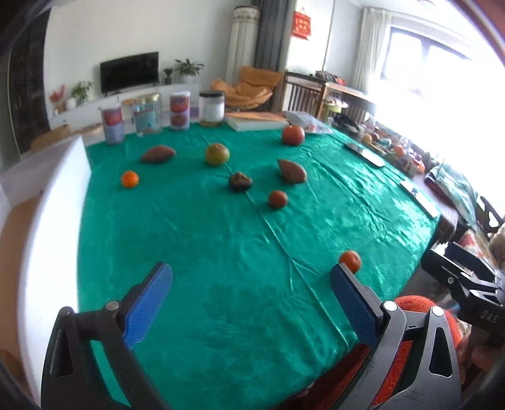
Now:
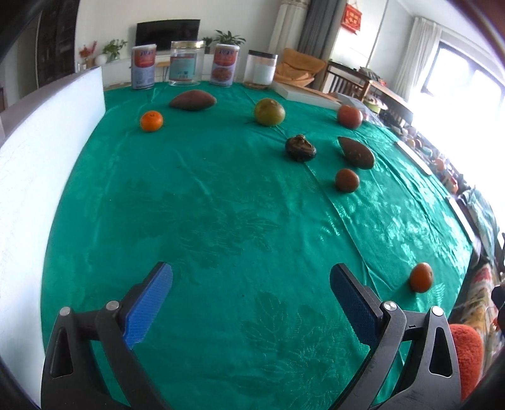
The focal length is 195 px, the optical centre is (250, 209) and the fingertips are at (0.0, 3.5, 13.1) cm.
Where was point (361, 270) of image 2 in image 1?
[288, 264]
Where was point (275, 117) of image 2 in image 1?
[221, 158]
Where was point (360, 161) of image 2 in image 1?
[293, 179]
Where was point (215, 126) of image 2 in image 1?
[177, 176]
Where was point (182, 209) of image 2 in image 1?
[162, 242]
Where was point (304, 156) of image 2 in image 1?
[243, 188]
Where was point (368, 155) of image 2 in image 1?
[299, 173]
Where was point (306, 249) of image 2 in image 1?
[242, 255]
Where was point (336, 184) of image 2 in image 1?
[270, 204]
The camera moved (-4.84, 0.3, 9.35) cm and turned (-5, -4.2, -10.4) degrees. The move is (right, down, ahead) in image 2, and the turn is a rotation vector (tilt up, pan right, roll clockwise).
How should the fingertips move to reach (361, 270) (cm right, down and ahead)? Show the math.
In image 1: (288, 264)
Lens distortion: too large to triangulate
Estimated depth ≈ 15.4 cm
Right of the camera ≈ 10.4 cm
Down from the camera ≈ 5.8 cm
Offset = (right, down, depth) - fingertips = (10.4, 5.8, 15.4) - (0.0, 3.5, 13.1) = (10.4, 2.3, 2.3) cm
Between the fingers? no
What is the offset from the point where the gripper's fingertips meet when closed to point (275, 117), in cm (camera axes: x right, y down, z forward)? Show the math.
In image 1: (221, 158)
Lens distortion: too large to triangulate
Estimated depth ≈ 28.6 cm
Right of the camera ≈ 4.1 cm
Down from the camera ≈ -14.7 cm
Offset = (right, down, depth) - fingertips = (4.1, -14.7, 28.6) - (0.0, 3.5, 13.1) = (4.1, -18.2, 15.5) cm
Between the fingers? no
